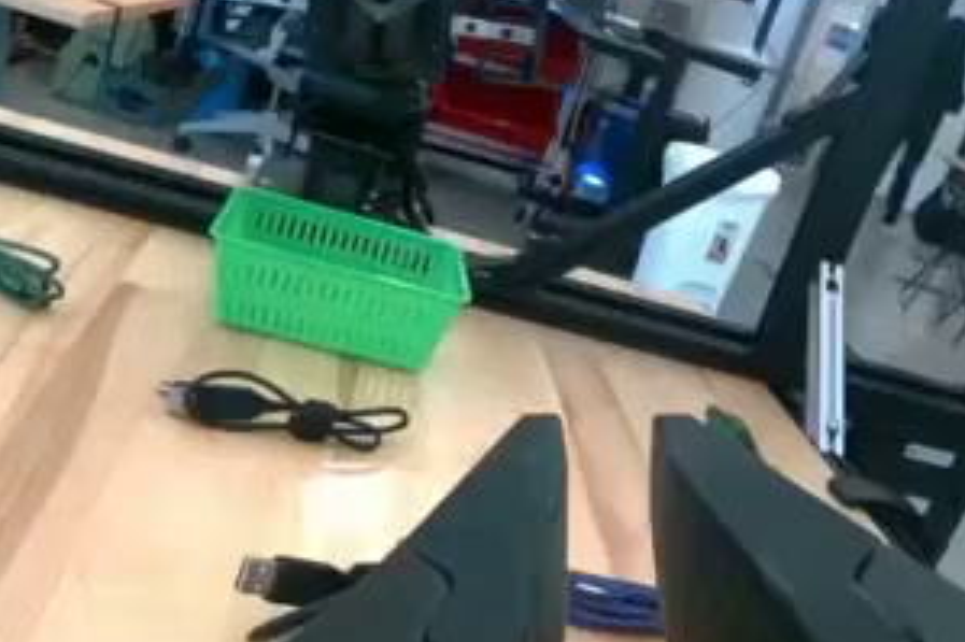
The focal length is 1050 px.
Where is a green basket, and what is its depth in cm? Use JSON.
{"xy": [340, 282], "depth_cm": 58.1}
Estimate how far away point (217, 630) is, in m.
0.368
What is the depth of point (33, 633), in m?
0.337
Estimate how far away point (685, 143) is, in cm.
397.3
